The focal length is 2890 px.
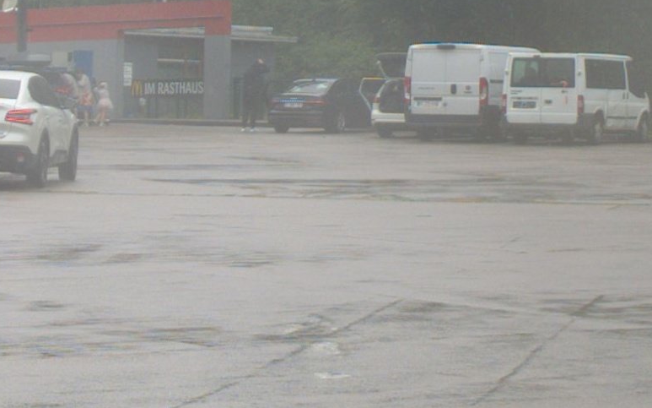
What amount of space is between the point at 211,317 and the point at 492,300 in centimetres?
228

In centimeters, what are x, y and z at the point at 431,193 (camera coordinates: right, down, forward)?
(127, -14, 3500)

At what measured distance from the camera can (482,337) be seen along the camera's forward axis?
53.4ft

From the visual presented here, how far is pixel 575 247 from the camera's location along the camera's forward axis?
24.9 m

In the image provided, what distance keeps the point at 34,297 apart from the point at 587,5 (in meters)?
41.1

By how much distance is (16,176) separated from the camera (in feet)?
118

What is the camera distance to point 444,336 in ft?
53.5

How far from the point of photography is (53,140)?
36.1 m

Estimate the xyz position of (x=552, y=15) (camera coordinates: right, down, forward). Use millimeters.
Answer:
(5865, -4853, 75061)

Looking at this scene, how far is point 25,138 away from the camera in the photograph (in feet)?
118

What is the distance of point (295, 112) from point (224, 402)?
59.2 meters

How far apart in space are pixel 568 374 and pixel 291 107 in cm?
5771

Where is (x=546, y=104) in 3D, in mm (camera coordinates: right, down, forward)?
(4759, -2141, 62640)

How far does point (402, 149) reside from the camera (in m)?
67.8

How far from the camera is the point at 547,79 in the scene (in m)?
62.6

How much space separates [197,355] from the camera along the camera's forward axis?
15.0m

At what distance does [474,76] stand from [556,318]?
46.8 metres
